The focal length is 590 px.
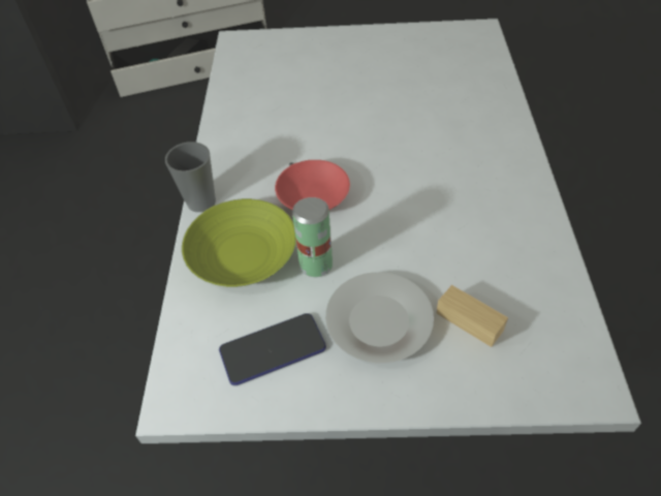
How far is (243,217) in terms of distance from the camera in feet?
3.319

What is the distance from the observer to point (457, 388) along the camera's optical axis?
812 millimetres

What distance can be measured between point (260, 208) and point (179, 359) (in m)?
0.289

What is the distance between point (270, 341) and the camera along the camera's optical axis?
0.863 meters

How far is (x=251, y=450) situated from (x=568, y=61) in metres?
2.064

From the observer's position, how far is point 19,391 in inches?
65.52

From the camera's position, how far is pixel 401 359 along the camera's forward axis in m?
0.824

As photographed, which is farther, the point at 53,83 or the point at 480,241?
the point at 53,83

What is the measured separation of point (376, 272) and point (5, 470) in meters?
1.208

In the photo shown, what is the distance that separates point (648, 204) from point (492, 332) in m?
1.475

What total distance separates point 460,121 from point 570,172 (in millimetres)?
1121

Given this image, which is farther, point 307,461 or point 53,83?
point 53,83

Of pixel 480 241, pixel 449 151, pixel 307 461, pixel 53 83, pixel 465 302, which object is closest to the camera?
pixel 465 302

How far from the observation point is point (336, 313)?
0.882 m

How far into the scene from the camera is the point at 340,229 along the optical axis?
3.295ft

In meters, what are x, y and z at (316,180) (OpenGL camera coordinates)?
(-0.025, 0.122, -1.076)

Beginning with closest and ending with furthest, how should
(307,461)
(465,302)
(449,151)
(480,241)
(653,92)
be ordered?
(465,302)
(480,241)
(449,151)
(307,461)
(653,92)

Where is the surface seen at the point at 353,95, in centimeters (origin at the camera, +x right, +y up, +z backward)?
(4.8, 31.8, -124.0)

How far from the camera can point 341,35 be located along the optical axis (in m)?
1.388

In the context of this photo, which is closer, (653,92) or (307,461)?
(307,461)

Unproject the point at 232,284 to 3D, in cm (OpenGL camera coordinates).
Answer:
(-15.0, -5.6, -91.5)

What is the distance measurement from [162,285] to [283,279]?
3.415 ft

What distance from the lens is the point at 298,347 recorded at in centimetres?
85.4
